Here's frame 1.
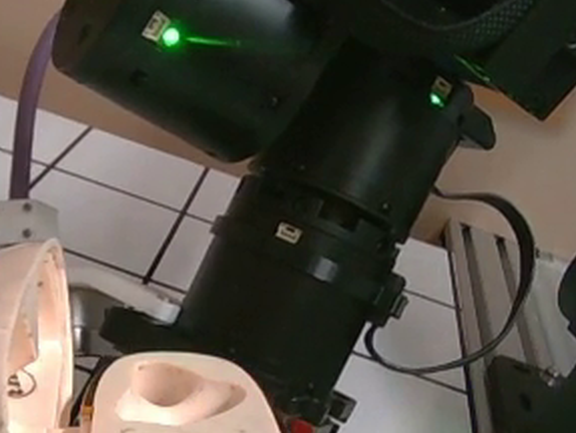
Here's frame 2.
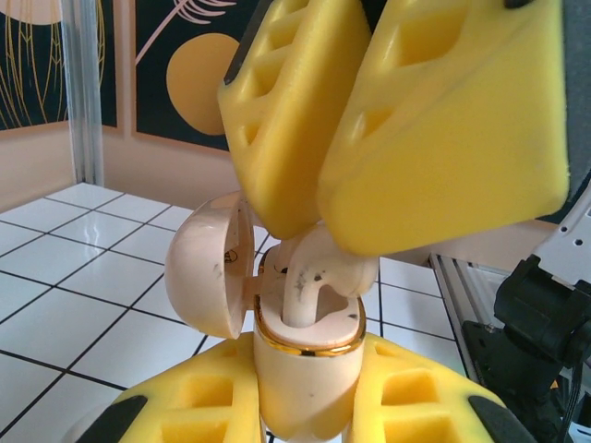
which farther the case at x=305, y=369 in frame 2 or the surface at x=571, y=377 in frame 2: the surface at x=571, y=377 in frame 2
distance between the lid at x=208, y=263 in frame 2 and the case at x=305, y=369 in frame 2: 1.0 inches
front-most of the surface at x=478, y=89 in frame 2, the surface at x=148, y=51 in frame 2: the surface at x=478, y=89 in frame 2
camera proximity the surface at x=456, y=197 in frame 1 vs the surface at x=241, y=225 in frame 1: the surface at x=241, y=225 in frame 1
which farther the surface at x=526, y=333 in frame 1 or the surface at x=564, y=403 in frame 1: the surface at x=526, y=333 in frame 1
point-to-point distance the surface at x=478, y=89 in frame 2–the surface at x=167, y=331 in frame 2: 16.4 inches
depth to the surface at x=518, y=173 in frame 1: 27.2 inches
